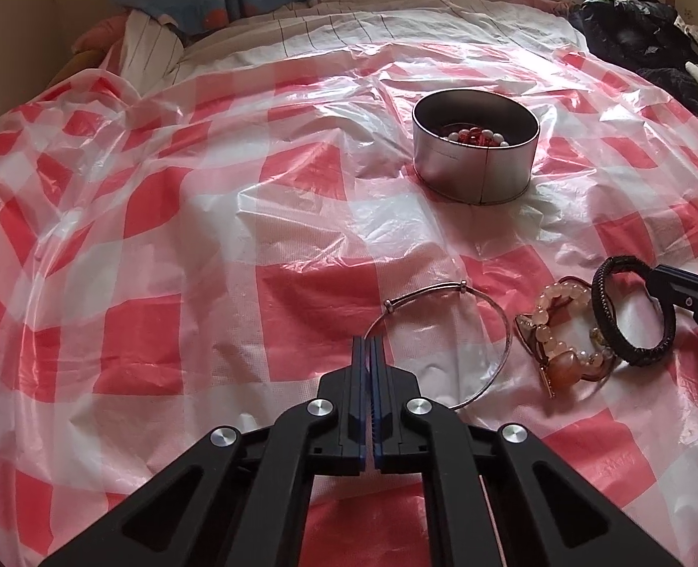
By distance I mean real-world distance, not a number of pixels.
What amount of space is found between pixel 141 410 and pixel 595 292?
0.246m

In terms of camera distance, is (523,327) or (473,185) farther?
(473,185)

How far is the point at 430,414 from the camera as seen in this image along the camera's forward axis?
3.00 inches

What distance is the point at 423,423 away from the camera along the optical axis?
0.244 feet

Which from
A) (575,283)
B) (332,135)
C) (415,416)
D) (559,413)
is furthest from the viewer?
(332,135)

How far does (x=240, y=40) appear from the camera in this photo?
480 millimetres

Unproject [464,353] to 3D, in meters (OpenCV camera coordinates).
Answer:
(0.051, 0.032, 0.130)

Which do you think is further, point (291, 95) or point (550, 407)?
point (291, 95)

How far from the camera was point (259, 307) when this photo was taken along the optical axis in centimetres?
13.2

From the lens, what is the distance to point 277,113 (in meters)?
0.239

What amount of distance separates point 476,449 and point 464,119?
24.9cm

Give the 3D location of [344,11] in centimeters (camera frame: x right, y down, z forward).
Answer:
(-1.9, -66.6, 54.6)

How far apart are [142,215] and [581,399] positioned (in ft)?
0.934

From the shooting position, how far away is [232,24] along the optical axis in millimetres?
527

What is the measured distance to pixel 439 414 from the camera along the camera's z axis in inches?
3.01

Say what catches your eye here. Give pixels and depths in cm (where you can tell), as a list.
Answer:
- metal tin [474,162]: 17.6 cm
- beaded bracelets [560,343]
- thin silver bangle [444,343]

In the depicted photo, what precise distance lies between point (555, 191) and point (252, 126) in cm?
25.4

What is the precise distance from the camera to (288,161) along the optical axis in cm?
19.1
